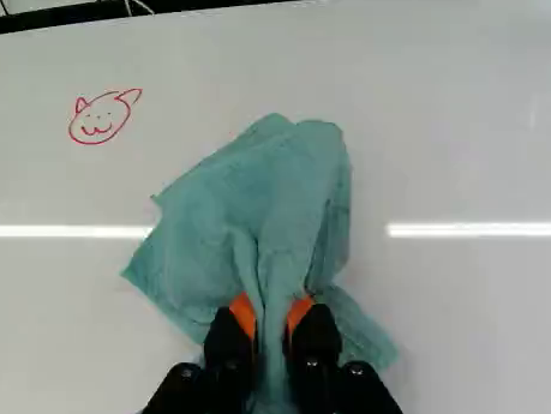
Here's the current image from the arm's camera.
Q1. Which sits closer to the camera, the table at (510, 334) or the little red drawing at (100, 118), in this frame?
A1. table

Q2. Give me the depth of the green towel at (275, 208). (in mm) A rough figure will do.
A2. 157

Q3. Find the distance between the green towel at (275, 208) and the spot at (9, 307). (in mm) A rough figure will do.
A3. 234

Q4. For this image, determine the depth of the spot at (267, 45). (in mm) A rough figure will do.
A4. 325

